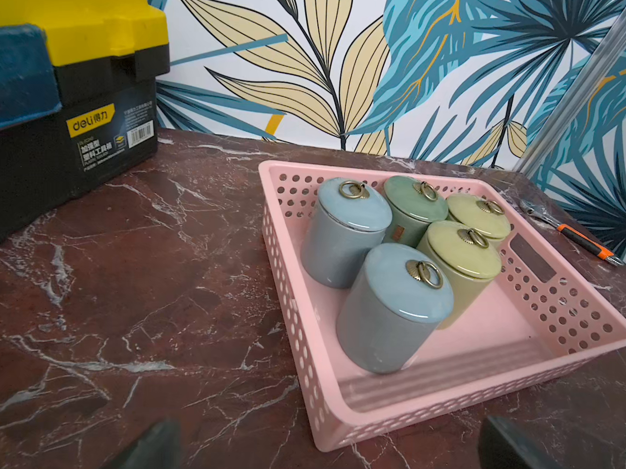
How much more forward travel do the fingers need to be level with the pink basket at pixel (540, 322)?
About 24.8 cm, forward only.
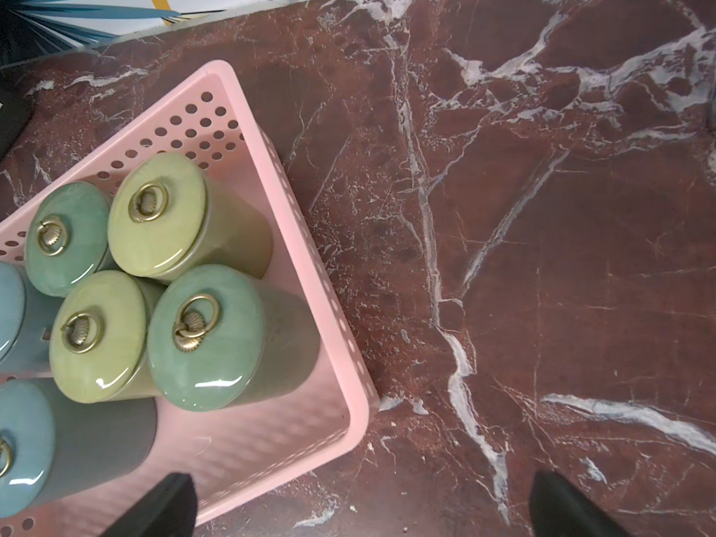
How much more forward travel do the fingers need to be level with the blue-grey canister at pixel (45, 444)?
About 10.0 cm, forward only.
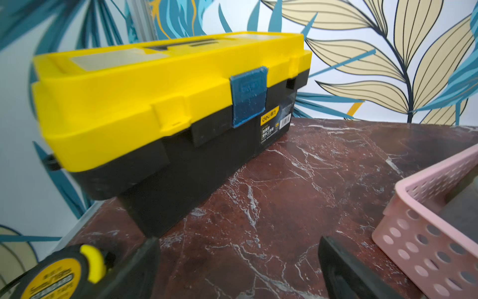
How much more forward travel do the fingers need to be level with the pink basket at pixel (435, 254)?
About 2.8 cm, forward only.
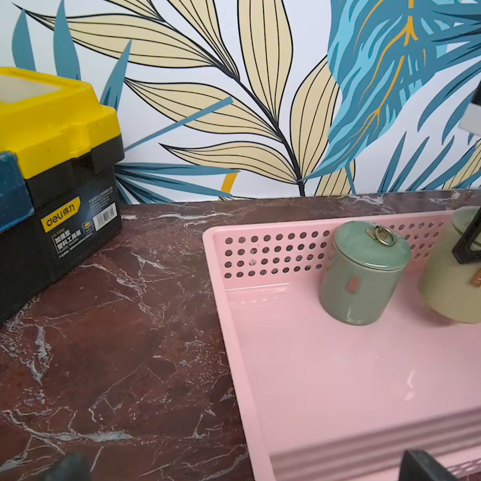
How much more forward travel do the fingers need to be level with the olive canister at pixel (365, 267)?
About 23.4 cm, forward only.
